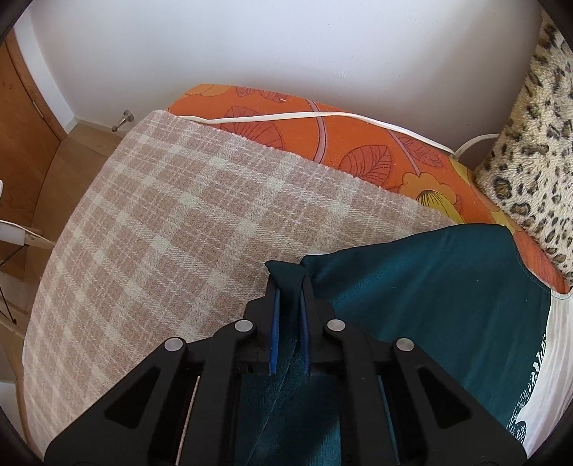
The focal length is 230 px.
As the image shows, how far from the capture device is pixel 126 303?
0.395 ft

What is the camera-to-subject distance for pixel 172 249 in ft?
0.45

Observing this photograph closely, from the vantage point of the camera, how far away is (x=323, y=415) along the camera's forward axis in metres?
0.10

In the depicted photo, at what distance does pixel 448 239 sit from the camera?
0.13 metres

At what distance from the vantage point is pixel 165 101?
0.39 metres

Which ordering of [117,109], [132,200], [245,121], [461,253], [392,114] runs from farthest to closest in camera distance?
1. [117,109]
2. [392,114]
3. [245,121]
4. [132,200]
5. [461,253]

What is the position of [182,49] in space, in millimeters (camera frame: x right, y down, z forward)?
(-176, -307, 254)

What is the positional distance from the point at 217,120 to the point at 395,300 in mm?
204

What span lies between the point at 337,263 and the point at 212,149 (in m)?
0.13

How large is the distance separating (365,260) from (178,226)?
124 millimetres

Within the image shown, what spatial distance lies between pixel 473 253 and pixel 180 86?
50.3cm

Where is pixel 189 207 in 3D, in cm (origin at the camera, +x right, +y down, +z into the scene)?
(-6.9, -1.8, 14.9)

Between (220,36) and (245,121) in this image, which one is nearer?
(245,121)

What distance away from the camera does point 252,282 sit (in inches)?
5.09

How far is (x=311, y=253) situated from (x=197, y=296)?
7.5 cm

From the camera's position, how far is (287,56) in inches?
8.75

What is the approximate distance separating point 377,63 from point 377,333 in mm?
262

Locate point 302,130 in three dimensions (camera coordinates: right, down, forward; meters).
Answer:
(0.014, -0.088, 0.180)

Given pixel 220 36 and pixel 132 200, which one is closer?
pixel 132 200

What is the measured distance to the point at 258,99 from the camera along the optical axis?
0.20 meters

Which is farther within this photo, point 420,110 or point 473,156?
point 420,110

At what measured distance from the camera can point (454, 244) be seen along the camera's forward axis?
12.5 cm

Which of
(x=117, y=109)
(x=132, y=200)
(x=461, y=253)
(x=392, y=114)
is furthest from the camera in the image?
(x=117, y=109)
